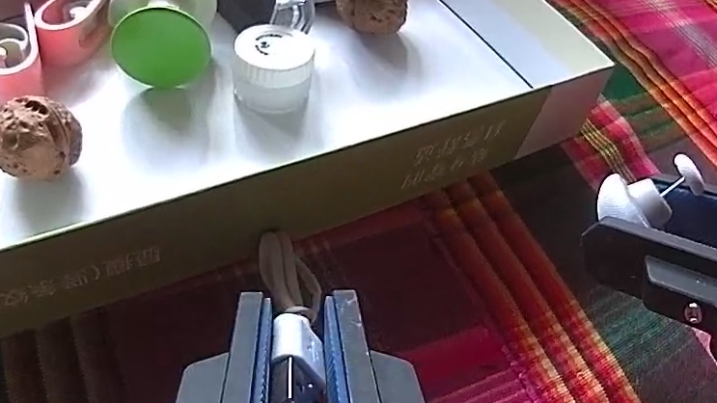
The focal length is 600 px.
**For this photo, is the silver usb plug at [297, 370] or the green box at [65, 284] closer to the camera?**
the silver usb plug

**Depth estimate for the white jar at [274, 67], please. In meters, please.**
about 0.187 m

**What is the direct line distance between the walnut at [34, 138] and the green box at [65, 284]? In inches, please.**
about 1.8 in

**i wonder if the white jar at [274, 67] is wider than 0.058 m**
no

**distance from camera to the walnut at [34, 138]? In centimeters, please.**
about 15.3 cm

